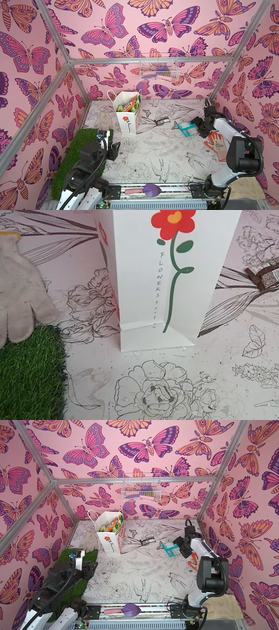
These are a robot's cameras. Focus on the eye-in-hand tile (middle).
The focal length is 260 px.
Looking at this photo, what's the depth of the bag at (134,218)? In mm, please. 224
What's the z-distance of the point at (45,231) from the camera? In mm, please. 511
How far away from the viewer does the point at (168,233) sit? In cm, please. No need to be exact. 24
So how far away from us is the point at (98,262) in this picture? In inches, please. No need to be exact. 19
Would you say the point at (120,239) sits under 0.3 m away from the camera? Yes.
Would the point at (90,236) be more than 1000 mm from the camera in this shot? No.
